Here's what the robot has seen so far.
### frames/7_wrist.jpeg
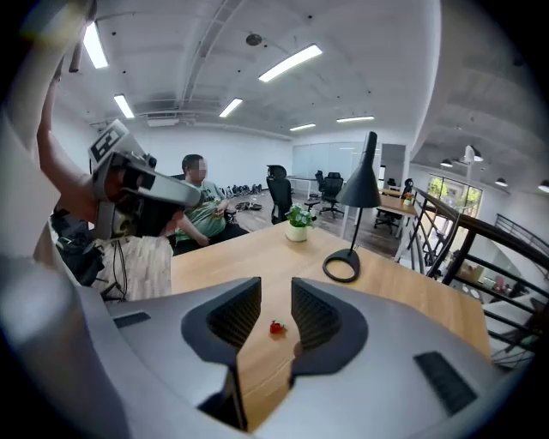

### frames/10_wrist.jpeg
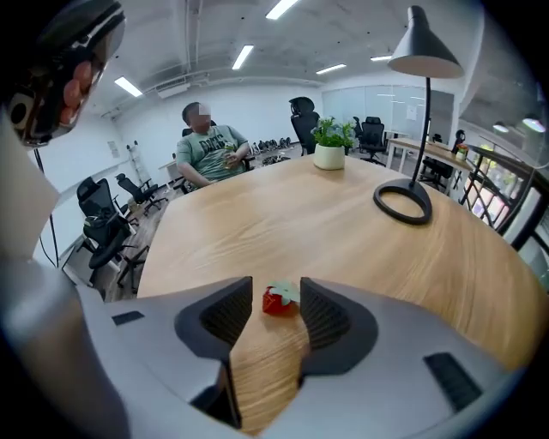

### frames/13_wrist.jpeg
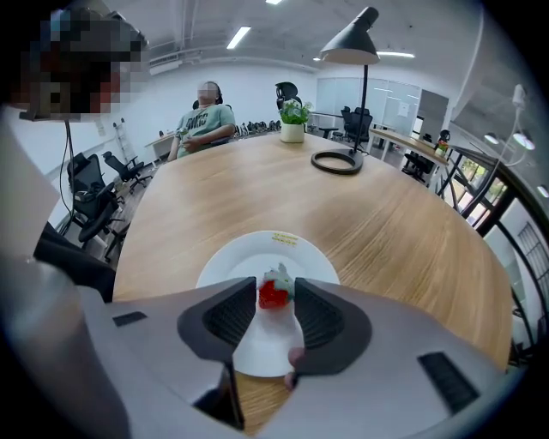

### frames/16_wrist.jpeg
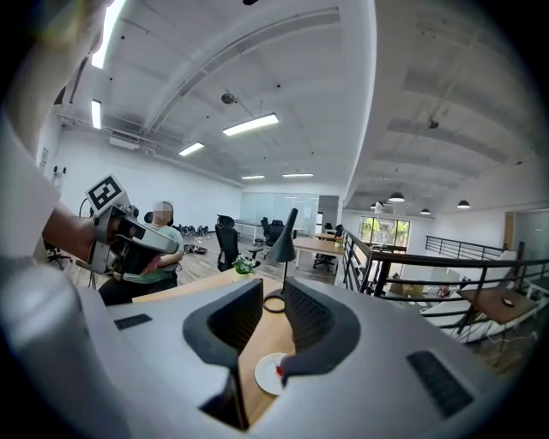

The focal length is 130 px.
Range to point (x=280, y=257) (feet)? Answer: 1.8 ft.
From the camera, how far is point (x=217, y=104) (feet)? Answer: 7.4 ft.
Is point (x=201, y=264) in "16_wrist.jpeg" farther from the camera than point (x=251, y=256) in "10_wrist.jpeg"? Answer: Yes.
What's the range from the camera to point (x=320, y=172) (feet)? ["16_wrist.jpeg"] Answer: 17.3 ft.
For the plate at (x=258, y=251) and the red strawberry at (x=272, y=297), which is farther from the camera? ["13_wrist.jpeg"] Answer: The plate.
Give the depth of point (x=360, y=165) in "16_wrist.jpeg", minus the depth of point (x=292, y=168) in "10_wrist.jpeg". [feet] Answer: 4.2 ft.
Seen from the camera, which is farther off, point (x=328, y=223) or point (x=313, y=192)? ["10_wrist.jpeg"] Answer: Point (x=313, y=192).
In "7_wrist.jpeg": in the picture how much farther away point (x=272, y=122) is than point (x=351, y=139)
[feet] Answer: 3.1 ft.
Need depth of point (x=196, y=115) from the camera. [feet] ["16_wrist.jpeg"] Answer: 8.4 ft.
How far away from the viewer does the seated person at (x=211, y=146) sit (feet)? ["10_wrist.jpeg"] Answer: 2.7 ft.
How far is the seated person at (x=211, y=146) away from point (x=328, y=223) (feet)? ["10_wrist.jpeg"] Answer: 3.3 ft.
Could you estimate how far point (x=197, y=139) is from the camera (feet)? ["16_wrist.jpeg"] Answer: 12.3 ft.
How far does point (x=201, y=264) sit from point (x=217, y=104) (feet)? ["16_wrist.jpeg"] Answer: 12.1 ft.
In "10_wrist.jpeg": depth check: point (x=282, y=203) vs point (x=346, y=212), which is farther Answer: Point (x=282, y=203).
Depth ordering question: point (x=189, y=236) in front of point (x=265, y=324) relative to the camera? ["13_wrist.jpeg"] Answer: No.
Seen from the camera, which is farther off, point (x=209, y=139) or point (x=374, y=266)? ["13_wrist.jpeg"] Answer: Point (x=209, y=139).
